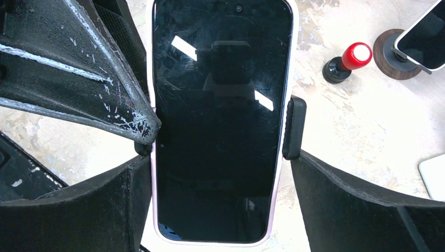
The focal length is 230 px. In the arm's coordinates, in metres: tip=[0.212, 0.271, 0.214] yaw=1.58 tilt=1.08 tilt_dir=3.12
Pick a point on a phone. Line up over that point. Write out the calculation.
Phone: at (222, 120)
Where the gripper would land: (224, 152)
Error right in the image ≈ -0.002 m
Error up in the image ≈ 0.015 m
Image right, in the arm's axes = (cos(yaw), sin(yaw)) = (cos(1.58), sin(1.58)) = (-0.009, 1.000)
Image up, in the arm's axes = (-sin(yaw), cos(yaw)) = (-1.000, -0.009)
Move = error right × image right + error up × image up = -0.002 × (-0.009, 1.000) + 0.015 × (-1.000, -0.009) = (-0.015, -0.002) m
Goal = tip + move = (0.212, 0.271) + (-0.015, -0.002) = (0.197, 0.269) m
Distance to move = √((-0.015)² + (-0.002)²) = 0.015 m
Lined up before moving (within 0.02 m)? 0.015 < 0.02, so yes
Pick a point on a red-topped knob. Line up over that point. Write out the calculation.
Red-topped knob: at (351, 59)
Where the gripper would land: (224, 152)
Error right in the image ≈ 0.184 m
Error up in the image ≈ 0.142 m
Image right, in the arm's axes = (cos(yaw), sin(yaw)) = (cos(1.58), sin(1.58)) = (-0.009, 1.000)
Image up, in the arm's axes = (-sin(yaw), cos(yaw)) = (-1.000, -0.009)
Move = error right × image right + error up × image up = 0.184 × (-0.009, 1.000) + 0.142 × (-1.000, -0.009) = (-0.144, 0.183) m
Goal = tip + move = (0.212, 0.271) + (-0.144, 0.183) = (0.068, 0.454) m
Distance to move = √((-0.144)² + 0.183²) = 0.233 m
Lined up before moving (within 0.02 m)? 0.233 ≥ 0.02, so no
